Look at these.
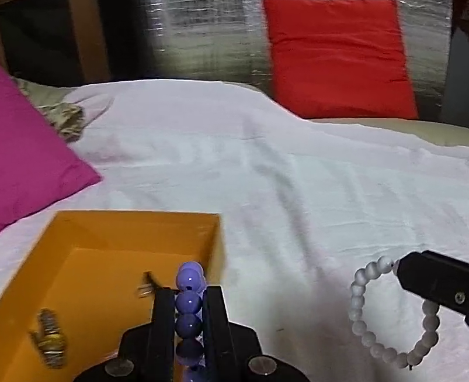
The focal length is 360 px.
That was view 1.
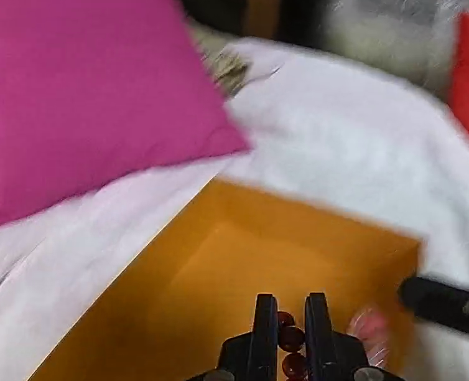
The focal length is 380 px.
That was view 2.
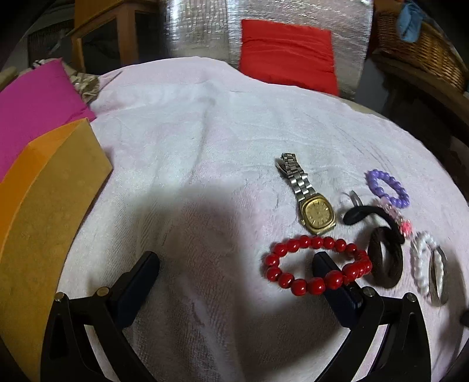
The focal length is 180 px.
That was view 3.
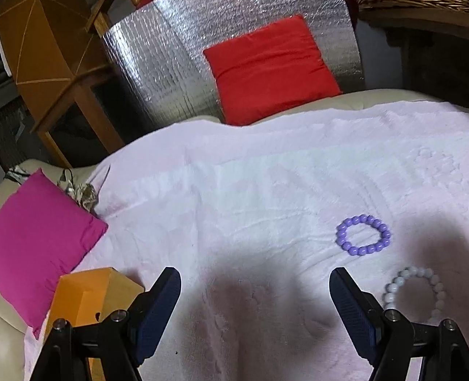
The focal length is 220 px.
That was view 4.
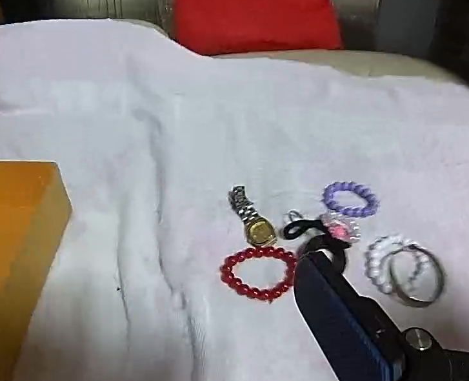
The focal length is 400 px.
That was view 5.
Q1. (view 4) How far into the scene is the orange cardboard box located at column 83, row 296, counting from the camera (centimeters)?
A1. 32.7 cm

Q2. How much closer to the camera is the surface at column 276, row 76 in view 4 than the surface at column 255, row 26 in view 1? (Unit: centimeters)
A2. 36.5 cm

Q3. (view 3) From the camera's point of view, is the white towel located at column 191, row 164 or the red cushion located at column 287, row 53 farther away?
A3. the red cushion

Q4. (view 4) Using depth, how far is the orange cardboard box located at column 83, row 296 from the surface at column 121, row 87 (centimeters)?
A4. 91.3 cm

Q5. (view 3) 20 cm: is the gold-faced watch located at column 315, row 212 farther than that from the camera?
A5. no

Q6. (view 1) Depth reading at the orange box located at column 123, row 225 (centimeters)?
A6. 38.9 cm

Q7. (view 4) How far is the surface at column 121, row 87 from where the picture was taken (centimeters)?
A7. 87.8 cm

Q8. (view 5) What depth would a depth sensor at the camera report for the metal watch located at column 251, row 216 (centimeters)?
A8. 38.4 cm

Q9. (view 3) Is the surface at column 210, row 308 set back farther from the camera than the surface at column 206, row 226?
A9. no

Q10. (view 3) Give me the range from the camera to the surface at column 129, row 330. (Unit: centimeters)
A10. 7.3 cm

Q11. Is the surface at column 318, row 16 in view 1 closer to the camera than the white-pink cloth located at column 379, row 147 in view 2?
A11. no

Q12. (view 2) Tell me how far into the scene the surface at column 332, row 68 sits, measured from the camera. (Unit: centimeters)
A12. 68.2 cm

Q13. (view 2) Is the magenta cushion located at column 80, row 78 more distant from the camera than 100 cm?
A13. no

